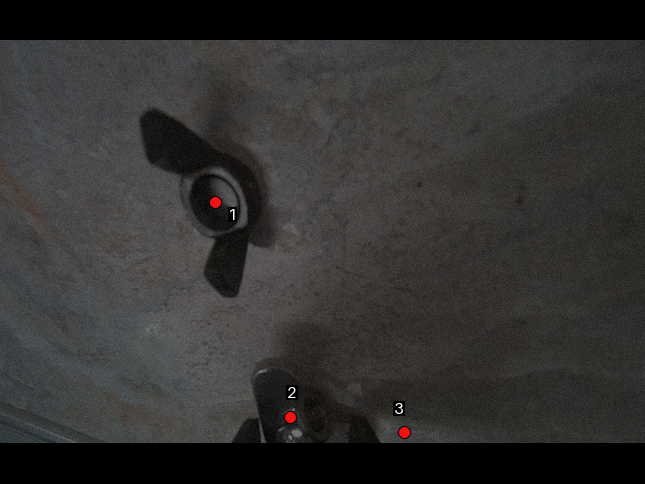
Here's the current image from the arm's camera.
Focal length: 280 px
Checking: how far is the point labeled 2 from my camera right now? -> 0.083 metres
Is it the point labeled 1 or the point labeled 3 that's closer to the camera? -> the point labeled 1
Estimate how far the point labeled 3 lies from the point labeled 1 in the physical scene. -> 0.097 metres
